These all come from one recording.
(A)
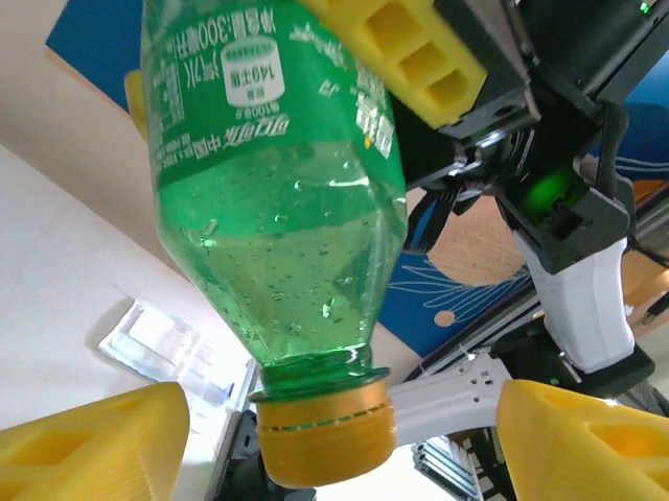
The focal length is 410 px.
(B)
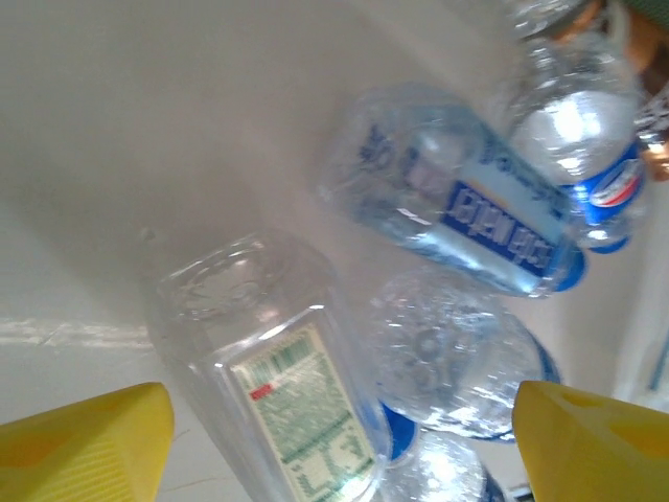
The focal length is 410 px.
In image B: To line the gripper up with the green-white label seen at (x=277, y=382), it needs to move 0.7 in to the left.
